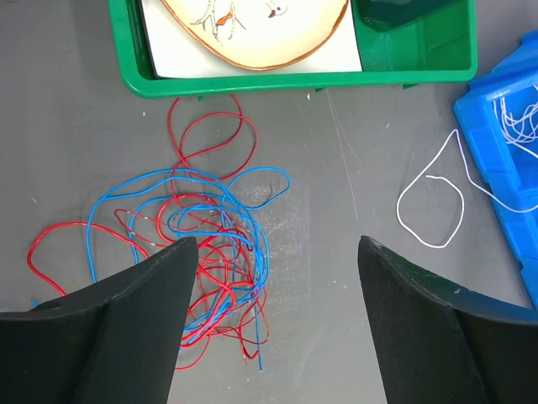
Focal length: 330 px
If something struck the green tray at (x=434, y=50) on its right as seen in the photo, would the green tray at (x=434, y=50) move toward the middle or the edge of the frame? The middle
Suppose a half-photo thumbnail must exclude the part of the green tray at (x=434, y=50). Which half, left or right, should it show? Left
On which side should I place a label so it stays clear of the blue bin at (x=507, y=167), right or left? Left
